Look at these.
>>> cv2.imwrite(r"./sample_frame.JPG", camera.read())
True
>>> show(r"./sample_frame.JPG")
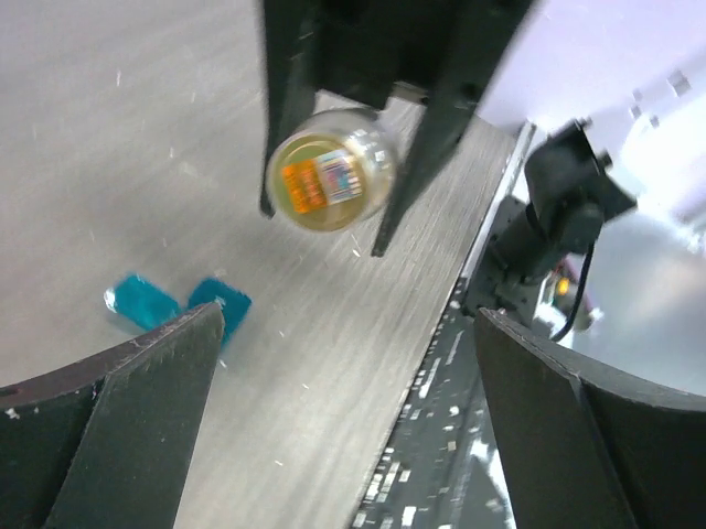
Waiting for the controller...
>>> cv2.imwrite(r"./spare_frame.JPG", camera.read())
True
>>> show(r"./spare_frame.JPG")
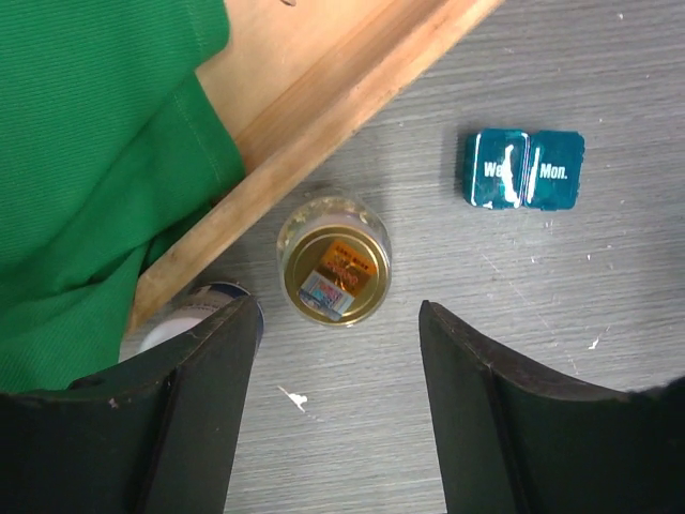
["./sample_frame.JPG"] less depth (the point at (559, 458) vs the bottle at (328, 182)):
The point at (559, 458)
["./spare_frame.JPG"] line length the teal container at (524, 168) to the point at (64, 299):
226 millimeters
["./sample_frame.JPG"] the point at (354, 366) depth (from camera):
337 millimeters
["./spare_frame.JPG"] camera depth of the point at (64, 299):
182 millimeters
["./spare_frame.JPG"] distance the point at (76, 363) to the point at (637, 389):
319 millimeters
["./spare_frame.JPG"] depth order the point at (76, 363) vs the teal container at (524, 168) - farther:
The teal container at (524, 168)
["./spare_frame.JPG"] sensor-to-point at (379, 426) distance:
269 millimeters
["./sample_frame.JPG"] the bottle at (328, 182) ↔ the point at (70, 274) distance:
246 millimeters
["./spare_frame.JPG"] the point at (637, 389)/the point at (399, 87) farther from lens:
The point at (637, 389)
